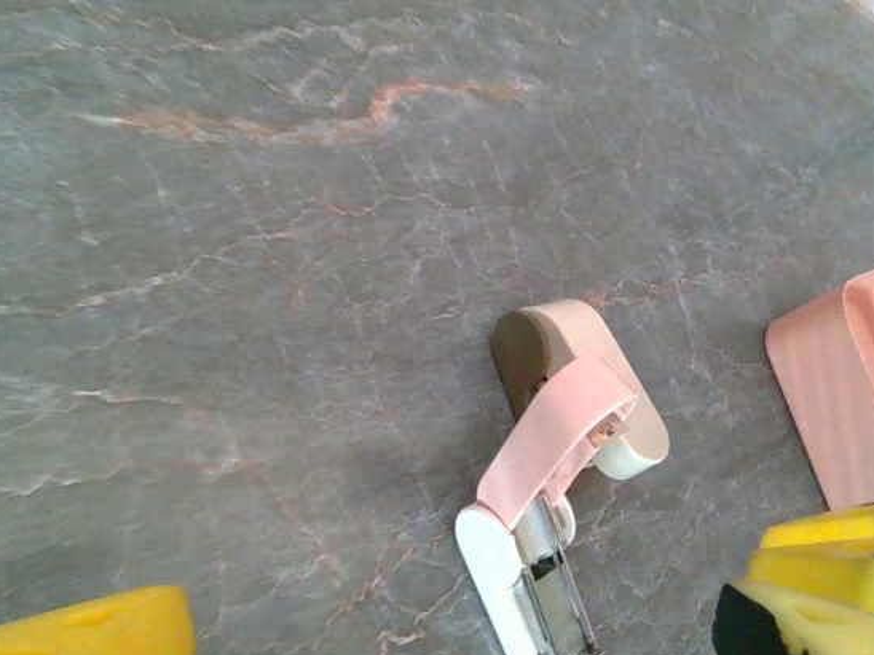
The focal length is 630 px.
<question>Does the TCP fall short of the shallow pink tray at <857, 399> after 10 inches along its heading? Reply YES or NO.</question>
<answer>NO.</answer>
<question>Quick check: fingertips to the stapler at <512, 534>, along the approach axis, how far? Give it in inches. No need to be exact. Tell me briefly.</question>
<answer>The stapler at <512, 534>: 3 inches.</answer>
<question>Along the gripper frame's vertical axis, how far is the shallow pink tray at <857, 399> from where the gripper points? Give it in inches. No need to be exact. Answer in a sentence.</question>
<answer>You'd move 2 inches down.</answer>
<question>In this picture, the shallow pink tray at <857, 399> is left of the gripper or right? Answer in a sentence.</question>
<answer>It's right for the shallow pink tray at <857, 399>.</answer>
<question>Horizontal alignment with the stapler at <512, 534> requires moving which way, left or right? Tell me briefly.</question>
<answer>Right, I think.</answer>
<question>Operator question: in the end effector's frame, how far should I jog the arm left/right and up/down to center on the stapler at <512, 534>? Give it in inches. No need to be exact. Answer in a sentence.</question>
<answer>It's 1 inch right and 2 inches down.</answer>
